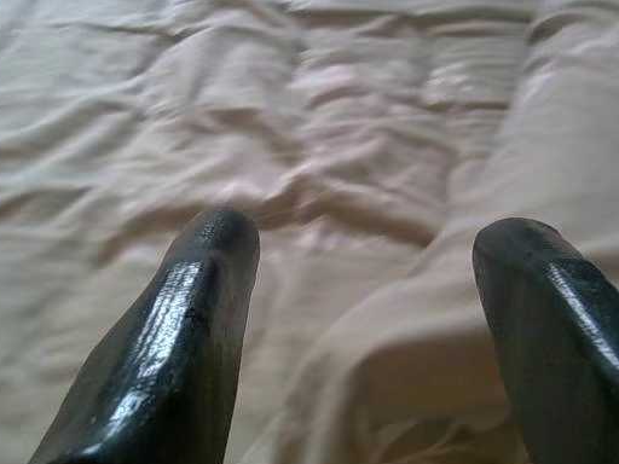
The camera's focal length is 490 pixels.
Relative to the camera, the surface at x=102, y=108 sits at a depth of 43.7 cm.
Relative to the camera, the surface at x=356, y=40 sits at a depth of 54.3 cm.
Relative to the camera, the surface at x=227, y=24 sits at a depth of 53.4 cm.
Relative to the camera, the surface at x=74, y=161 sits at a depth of 39.2 cm.
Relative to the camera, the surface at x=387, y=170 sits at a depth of 41.4 cm.
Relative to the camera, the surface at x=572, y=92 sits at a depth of 33.9 cm.
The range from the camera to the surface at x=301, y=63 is 50.8 cm.
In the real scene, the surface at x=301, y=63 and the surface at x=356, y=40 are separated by 8.1 cm, point to point.
